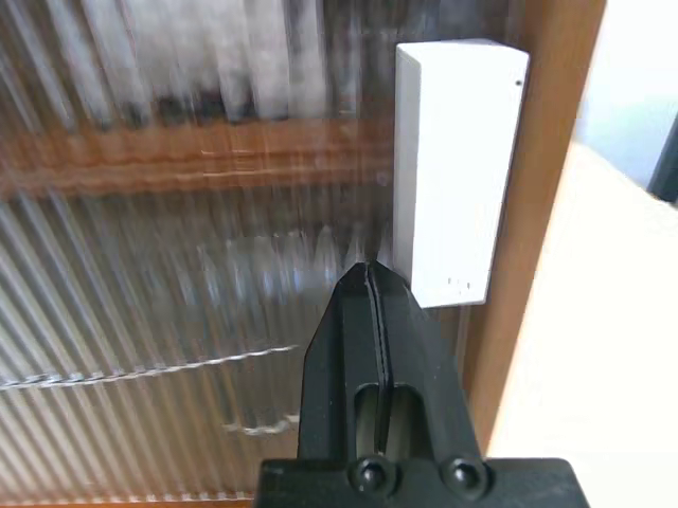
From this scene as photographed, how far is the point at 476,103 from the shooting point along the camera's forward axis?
0.07m

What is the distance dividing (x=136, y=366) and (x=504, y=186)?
11.5 cm

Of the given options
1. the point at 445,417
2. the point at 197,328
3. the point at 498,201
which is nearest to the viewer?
the point at 445,417

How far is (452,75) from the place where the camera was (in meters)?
0.07

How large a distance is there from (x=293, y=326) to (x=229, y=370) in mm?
34

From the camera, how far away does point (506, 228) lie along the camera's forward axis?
10.0 cm

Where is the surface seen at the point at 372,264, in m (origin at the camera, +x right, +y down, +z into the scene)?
(0.009, 0.002, 0.097)

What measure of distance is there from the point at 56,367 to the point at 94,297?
0.126 feet

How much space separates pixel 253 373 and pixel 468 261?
3.02 inches

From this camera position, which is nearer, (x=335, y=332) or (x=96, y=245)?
(x=335, y=332)

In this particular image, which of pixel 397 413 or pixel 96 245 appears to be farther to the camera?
pixel 96 245

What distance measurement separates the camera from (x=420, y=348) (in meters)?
0.07

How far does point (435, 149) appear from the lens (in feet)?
0.26

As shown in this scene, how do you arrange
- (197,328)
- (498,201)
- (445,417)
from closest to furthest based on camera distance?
(445,417)
(498,201)
(197,328)

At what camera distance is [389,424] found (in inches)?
2.79

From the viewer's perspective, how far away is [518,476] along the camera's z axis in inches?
2.24

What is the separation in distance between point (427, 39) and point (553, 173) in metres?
0.04

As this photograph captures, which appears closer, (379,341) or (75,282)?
(379,341)

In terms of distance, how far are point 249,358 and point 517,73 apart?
0.10 metres

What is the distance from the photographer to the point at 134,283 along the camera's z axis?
0.11 metres

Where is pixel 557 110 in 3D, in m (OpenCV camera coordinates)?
(0.044, -0.028, 0.082)

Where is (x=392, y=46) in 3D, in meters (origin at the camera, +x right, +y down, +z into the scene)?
(0.012, -0.044, 0.087)

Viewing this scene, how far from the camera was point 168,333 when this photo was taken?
0.414 feet
